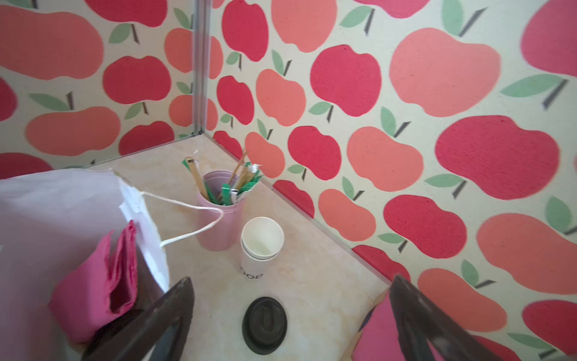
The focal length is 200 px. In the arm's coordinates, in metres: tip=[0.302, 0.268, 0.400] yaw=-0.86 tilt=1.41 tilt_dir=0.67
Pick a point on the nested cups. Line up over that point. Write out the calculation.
Nested cups: pixel (261, 244)
Going straight down, the gripper lands: below the image
Gap right in the image ~ 0.022 m
Gap up in the image ~ 0.224 m
Image right, in the arm's axes = (cos(yaw), sin(yaw)) = (cos(-0.86), sin(-0.86)) = (0.652, -0.758)
Image up, in the arm's axes = (-sin(yaw), cos(yaw)) = (0.758, 0.652)
Move = gap right * image right + gap up * image up = 0.022 * (0.652, -0.758) + 0.224 * (0.758, 0.652) = (0.184, 0.129) m
New position = tip + move = (0.302, 0.268) + (0.184, 0.129) = (0.486, 0.397) m
Length of the move = sqrt(0.184**2 + 0.129**2) = 0.225 m
Lined up already (within 0.02 m)? 0.225 >= 0.02, so no
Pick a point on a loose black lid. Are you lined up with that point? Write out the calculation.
Loose black lid: pixel (264, 325)
Going straight down, the gripper lands: below the image
Gap right in the image ~ 0.055 m
Gap up in the image ~ 0.106 m
Image right, in the arm's axes = (cos(yaw), sin(yaw)) = (cos(-0.86), sin(-0.86)) = (0.652, -0.758)
Image up, in the arm's axes = (-sin(yaw), cos(yaw)) = (0.758, 0.652)
Move = gap right * image right + gap up * image up = 0.055 * (0.652, -0.758) + 0.106 * (0.758, 0.652) = (0.116, 0.027) m
New position = tip + move = (0.302, 0.268) + (0.116, 0.027) = (0.418, 0.295) m
Length of the move = sqrt(0.116**2 + 0.027**2) = 0.119 m
Lined up (within 0.02 m)? 0.119 >= 0.02, so no
